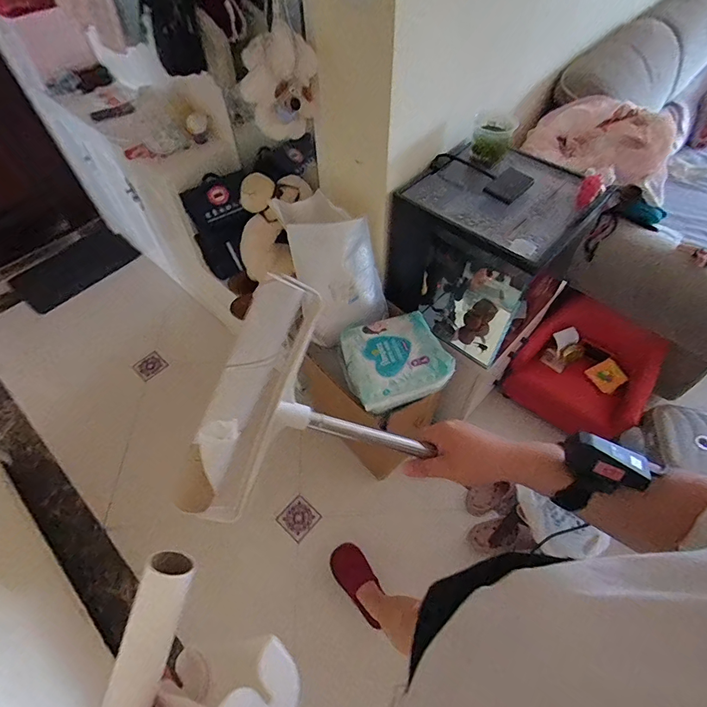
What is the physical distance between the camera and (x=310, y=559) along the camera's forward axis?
1424 millimetres

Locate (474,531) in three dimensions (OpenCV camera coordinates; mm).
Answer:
(415, 612, 1387)

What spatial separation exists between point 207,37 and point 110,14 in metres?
0.27

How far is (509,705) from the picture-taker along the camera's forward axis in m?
0.26

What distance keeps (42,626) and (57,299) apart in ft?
5.67

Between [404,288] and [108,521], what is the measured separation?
136.4 cm

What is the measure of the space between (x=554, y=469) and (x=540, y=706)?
207 mm

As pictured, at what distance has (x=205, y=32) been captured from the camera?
1.03 m

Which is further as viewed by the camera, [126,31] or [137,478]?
[137,478]

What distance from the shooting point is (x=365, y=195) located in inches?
43.65

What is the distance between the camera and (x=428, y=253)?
1.27 m

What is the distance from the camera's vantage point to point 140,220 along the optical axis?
6.168 ft

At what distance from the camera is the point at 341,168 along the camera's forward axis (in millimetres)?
1086

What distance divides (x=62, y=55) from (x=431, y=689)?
7.920ft

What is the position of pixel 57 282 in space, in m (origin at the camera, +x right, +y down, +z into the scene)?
(-1.567, -0.378, 2.138)

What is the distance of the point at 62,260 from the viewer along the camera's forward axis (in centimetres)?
214.6

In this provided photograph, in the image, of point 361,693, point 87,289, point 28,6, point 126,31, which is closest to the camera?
point 126,31

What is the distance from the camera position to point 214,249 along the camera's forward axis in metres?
1.41

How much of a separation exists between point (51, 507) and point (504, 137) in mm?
1893

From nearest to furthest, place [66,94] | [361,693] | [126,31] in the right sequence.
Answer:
[126,31]
[361,693]
[66,94]

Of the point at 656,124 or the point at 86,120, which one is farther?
the point at 86,120

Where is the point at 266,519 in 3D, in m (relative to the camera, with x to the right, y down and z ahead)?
(-0.306, 0.588, 1.428)
